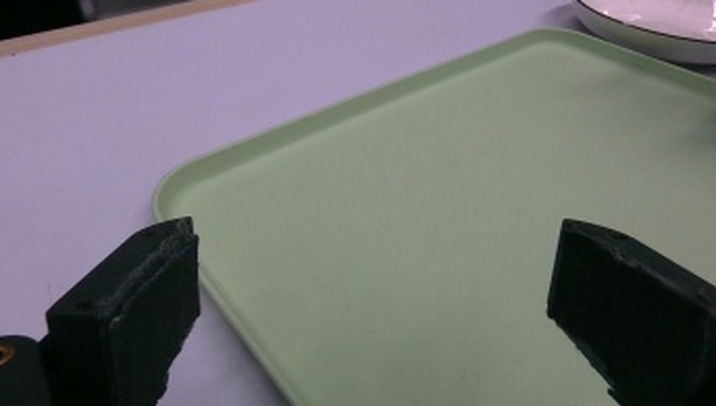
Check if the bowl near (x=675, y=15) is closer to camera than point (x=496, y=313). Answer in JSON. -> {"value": false}
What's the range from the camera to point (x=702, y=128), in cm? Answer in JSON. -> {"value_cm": 31.9}
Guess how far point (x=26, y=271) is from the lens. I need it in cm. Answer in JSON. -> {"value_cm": 19.5}
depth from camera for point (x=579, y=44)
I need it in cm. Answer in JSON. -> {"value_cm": 39.8}
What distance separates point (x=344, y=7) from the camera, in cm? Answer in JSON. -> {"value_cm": 45.1}
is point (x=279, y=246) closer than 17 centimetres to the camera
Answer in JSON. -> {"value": false}
